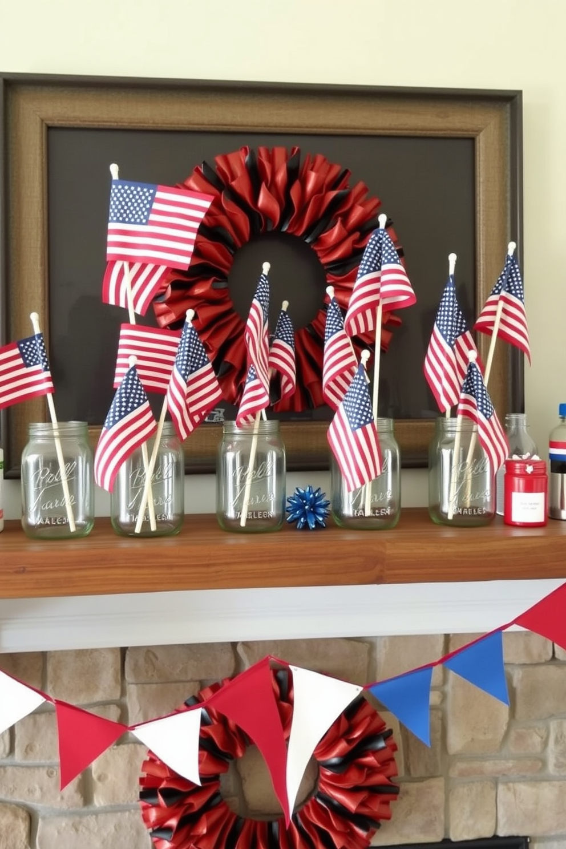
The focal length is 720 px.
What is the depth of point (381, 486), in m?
1.121
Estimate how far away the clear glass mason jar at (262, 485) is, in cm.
111.4
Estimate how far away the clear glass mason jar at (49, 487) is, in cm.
107.5
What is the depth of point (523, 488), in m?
1.101
